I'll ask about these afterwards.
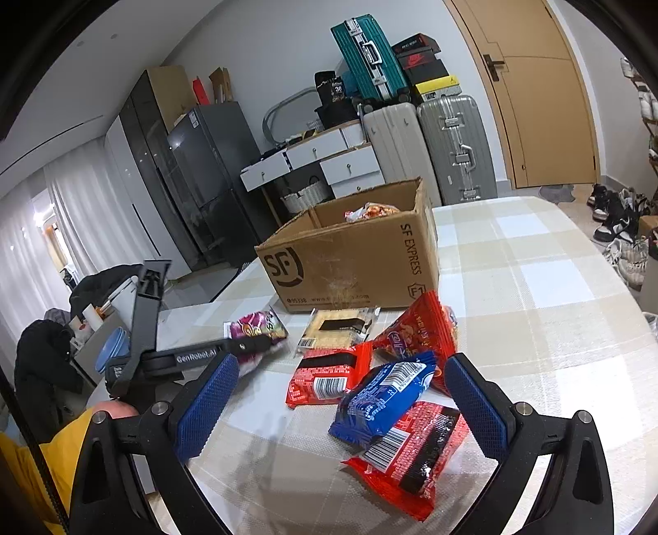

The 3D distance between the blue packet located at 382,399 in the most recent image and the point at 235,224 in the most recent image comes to 209.0 cm.
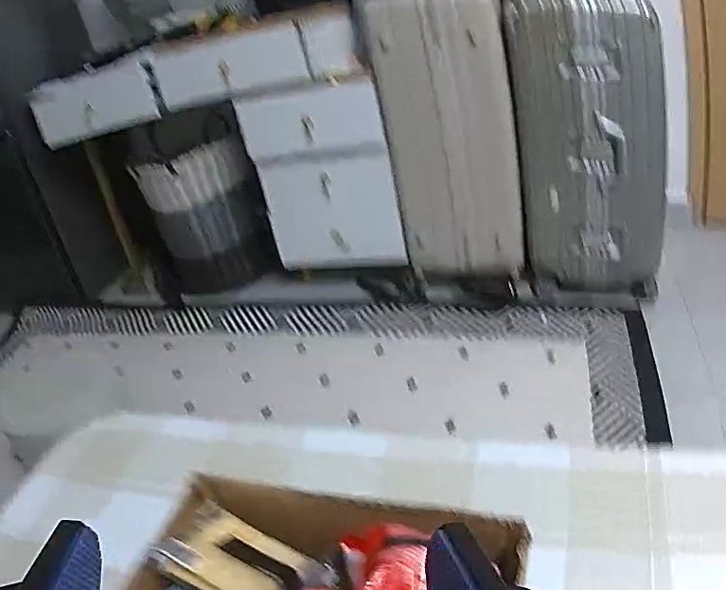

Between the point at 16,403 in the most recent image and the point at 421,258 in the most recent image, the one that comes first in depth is the point at 16,403 in the most recent image.
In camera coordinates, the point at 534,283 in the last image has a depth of 141.1 cm.
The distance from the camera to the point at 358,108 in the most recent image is 131.0 cm.
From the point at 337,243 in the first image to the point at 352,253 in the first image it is 1.8 cm.
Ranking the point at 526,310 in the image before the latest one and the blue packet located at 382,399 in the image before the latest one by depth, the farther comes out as the point at 526,310 in the image before the latest one.
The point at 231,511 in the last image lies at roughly 31.4 cm from the camera.
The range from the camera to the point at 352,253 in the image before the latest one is 24.5 cm.
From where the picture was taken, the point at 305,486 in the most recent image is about 42.7 cm away.
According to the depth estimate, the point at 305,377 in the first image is 20.4 cm from the camera.
